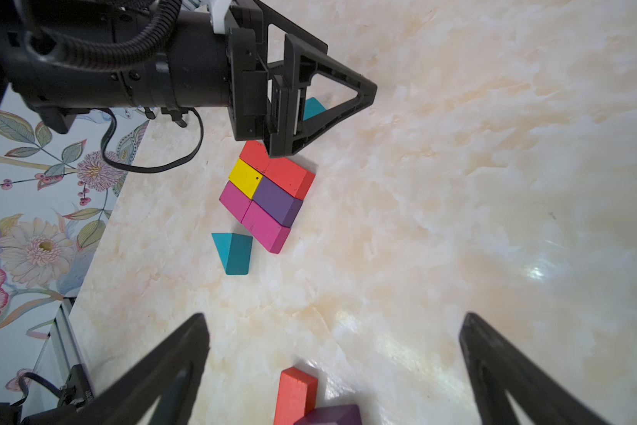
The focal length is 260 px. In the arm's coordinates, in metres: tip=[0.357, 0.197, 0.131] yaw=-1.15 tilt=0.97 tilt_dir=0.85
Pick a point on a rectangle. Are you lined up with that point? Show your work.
Rectangle: at (281, 205)
Spot straight below the gripper: (420, 314)
Gap right in the picture ≈ -0.131 m
Gap up in the picture ≈ 0.095 m
Picture right, in the arm's axes = (cos(yaw), sin(yaw)) = (cos(-1.15), sin(-1.15)) = (0.408, -0.913)
Picture up, in the arm's axes = (-sin(yaw), cos(yaw)) = (0.913, 0.408)
Move = gap right × picture right + gap up × picture up = -0.131 × (0.408, -0.913) + 0.095 × (0.913, 0.408) = (0.033, 0.158) m
New position = tip + move = (0.357, 0.197) + (0.033, 0.158) = (0.390, 0.355) m
Length of the move = √(0.033² + 0.158²) = 0.161 m
Lined up (within 0.02 m)? 0.161 ≥ 0.02, so no
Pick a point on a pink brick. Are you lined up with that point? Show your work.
Pink brick: at (271, 234)
Spot straight below the gripper: (420, 314)
Gap right in the picture ≈ -0.144 m
Gap up in the picture ≈ 0.068 m
Picture right, in the arm's axes = (cos(yaw), sin(yaw)) = (cos(-1.15), sin(-1.15)) = (0.408, -0.913)
Picture up, in the arm's axes = (-sin(yaw), cos(yaw)) = (0.913, 0.408)
Move = gap right × picture right + gap up × picture up = -0.144 × (0.408, -0.913) + 0.068 × (0.913, 0.408) = (0.003, 0.159) m
New position = tip + move = (0.357, 0.197) + (0.003, 0.159) = (0.360, 0.356) m
Length of the move = √(0.003² + 0.159²) = 0.159 m
Lined up (within 0.02 m)? 0.159 ≥ 0.02, so no
